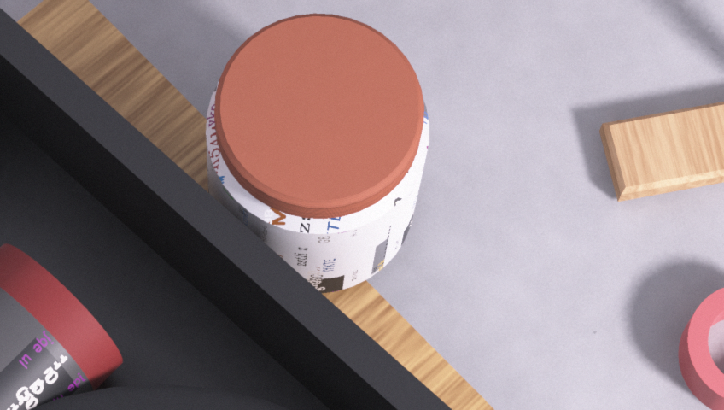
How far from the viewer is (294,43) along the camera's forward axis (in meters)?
0.774

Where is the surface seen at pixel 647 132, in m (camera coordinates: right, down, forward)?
(0.110, -0.028, 0.859)

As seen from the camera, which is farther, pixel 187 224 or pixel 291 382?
pixel 291 382

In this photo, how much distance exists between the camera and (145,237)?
83.6 cm

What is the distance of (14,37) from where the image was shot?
0.790 m

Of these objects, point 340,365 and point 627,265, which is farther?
point 627,265

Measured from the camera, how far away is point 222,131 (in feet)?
2.499

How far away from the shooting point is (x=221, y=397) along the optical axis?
0.779 metres

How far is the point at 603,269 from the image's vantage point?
33.55 inches

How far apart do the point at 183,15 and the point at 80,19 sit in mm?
40

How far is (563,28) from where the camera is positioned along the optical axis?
88.6cm

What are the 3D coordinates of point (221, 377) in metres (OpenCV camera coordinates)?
(-0.052, 0.064, 0.826)

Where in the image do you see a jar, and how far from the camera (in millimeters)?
[319,145], 761 millimeters

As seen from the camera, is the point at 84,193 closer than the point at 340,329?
No

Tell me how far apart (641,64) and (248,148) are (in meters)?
0.197

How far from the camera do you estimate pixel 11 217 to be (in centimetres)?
84.3

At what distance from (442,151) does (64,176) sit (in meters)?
0.146

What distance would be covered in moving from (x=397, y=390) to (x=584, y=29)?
203 millimetres
